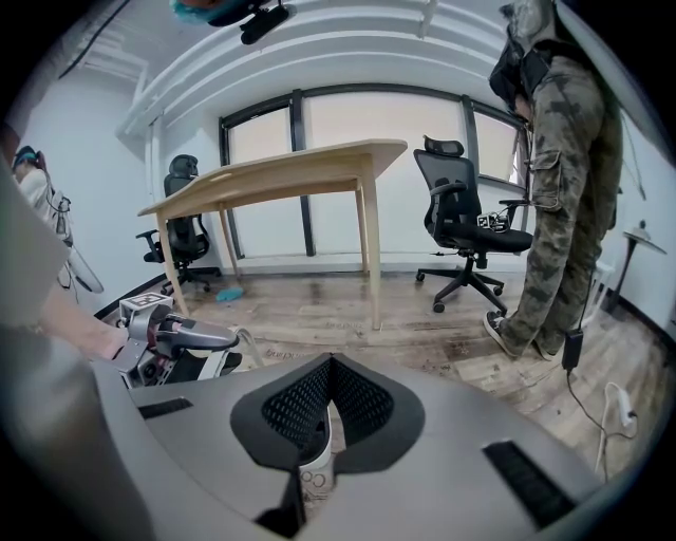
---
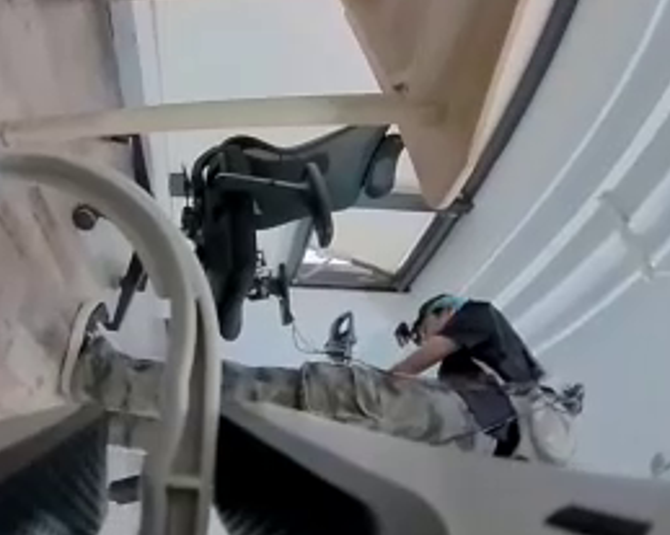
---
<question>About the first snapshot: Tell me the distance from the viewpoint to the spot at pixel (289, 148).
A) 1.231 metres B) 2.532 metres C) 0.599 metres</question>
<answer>A</answer>
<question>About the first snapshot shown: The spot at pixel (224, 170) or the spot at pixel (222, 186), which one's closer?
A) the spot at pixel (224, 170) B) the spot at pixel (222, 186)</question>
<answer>A</answer>
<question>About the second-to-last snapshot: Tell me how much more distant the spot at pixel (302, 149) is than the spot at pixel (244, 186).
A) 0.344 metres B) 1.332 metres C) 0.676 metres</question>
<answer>C</answer>
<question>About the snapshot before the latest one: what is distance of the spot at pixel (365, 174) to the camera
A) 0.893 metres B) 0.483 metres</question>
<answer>B</answer>
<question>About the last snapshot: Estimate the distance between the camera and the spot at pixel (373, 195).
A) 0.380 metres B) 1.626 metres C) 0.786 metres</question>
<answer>B</answer>
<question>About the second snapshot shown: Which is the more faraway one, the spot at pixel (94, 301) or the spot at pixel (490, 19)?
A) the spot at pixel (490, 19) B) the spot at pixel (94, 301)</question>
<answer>B</answer>
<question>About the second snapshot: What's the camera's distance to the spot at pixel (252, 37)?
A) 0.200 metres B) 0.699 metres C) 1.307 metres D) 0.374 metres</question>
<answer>C</answer>
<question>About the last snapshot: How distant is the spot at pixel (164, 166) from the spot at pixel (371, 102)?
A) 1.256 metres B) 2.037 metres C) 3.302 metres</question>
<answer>A</answer>
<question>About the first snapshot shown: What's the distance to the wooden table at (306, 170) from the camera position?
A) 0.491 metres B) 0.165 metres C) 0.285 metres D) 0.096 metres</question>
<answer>A</answer>
